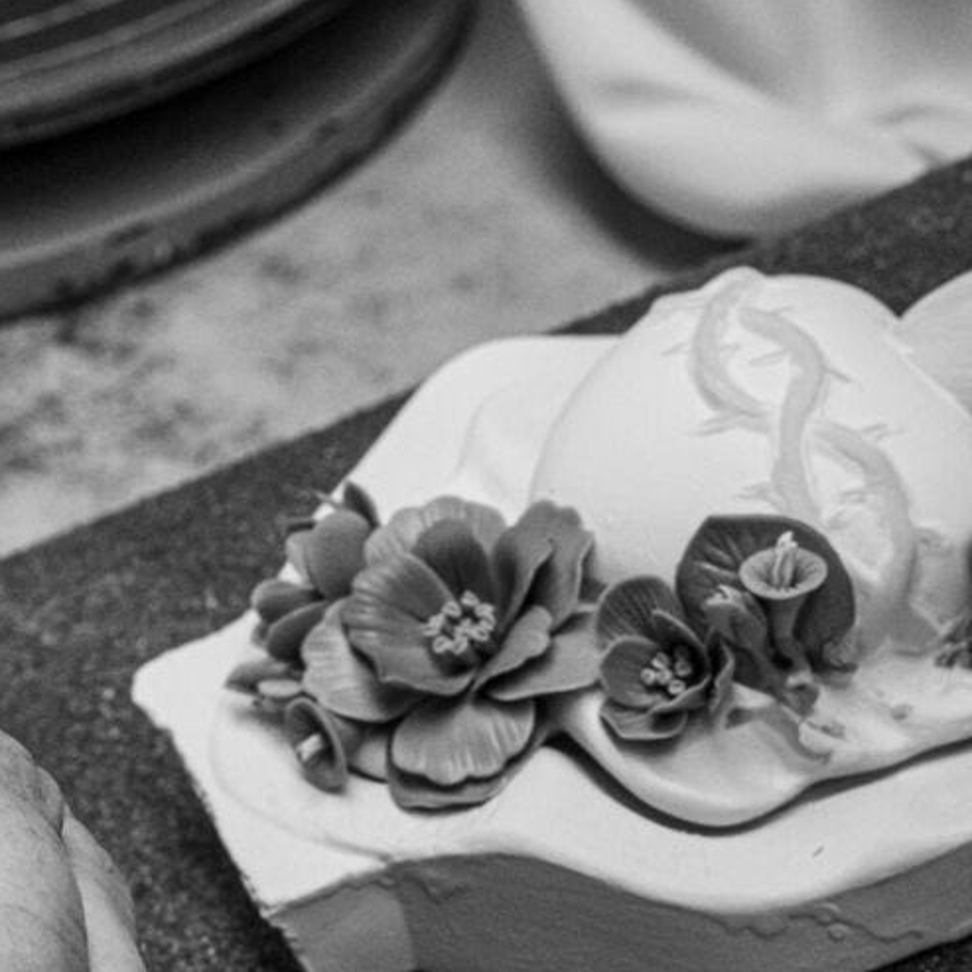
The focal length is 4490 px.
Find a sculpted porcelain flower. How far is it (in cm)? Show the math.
Pixel: (454, 645)
Opposite edges: (373, 773), (543, 503)
Size in pixels = √((543 − 373)² + (773 − 503)²) = 319 px
Actual size ≈ 3.8 cm
Distance = focal length × actual size / size in pixels = 4490 × 3.8 / 319 = 53.5 cm
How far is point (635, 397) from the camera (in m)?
0.536
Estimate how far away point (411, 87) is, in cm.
85.8
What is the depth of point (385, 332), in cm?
80.3
